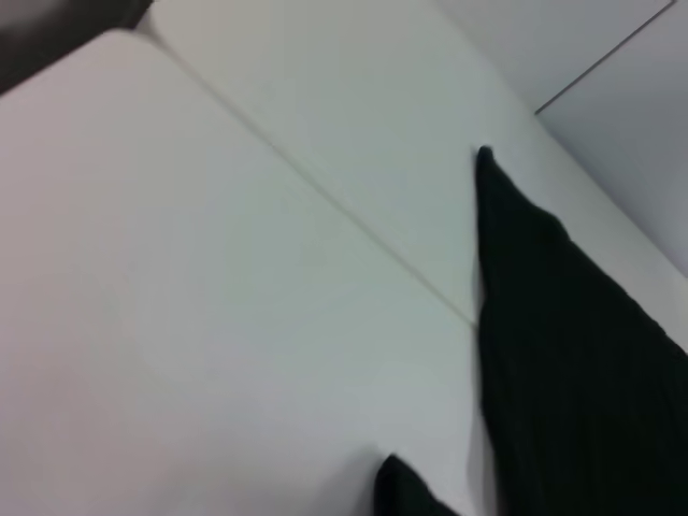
**What depth would a depth sensor at the camera report for the spot at pixel (147,88)?**
The spot at pixel (147,88) sits about 0.314m away.

**How far into the scene is the spot at pixel (421,399), counting from the camera?**
That's 0.326m.

**I want the one farther from the camera, the spot at pixel (542,154) or the spot at pixel (254,208).**
Farther: the spot at pixel (542,154)

**Give the depth of the spot at pixel (392,151) relative to the camera.**
Roughly 0.482m.

**What's the distance from my viewpoint to the spot at pixel (60,385)?**
Close to 0.196m.

